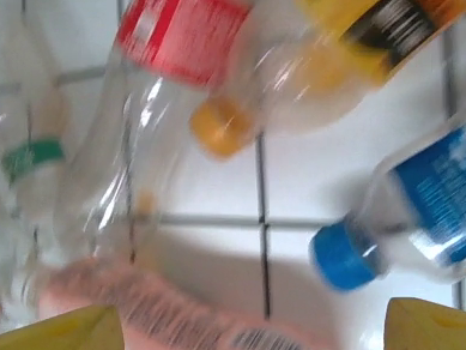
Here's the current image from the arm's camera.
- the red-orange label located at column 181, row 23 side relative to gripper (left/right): left
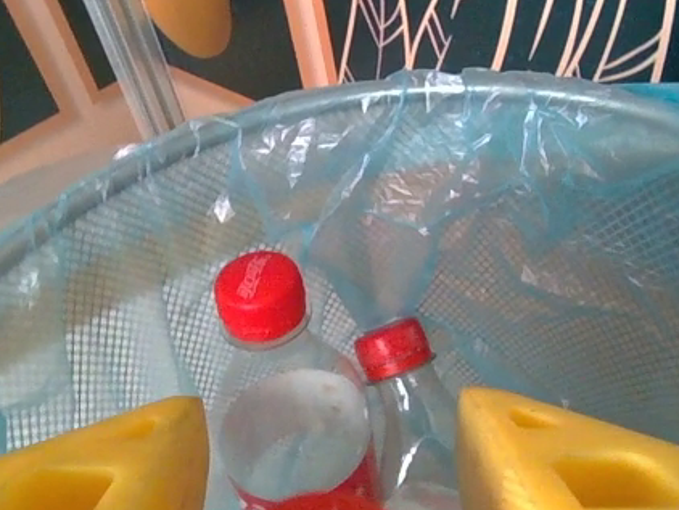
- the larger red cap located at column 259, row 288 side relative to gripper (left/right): left
